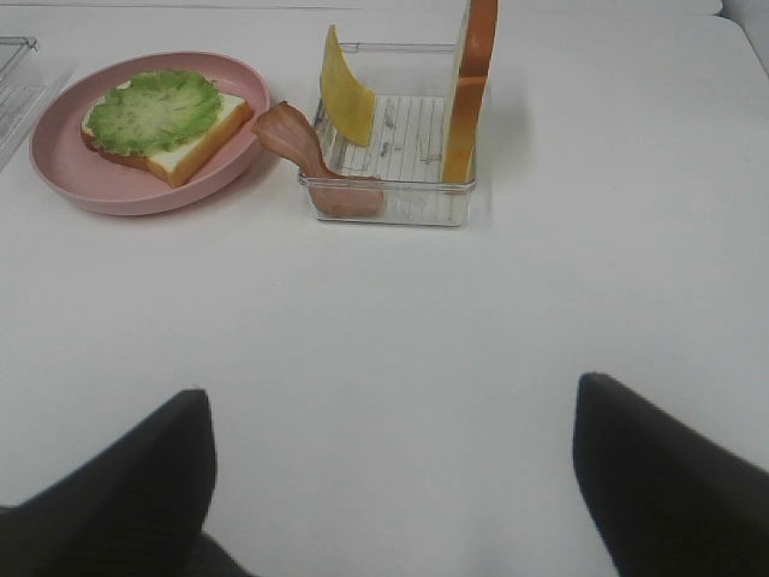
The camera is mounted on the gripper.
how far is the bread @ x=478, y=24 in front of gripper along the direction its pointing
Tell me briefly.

12.9 inches more.

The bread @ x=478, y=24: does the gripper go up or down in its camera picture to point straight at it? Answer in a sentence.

That's a move up.

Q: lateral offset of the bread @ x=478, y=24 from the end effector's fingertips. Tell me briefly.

For the bread @ x=478, y=24: 2.7 inches to the right.

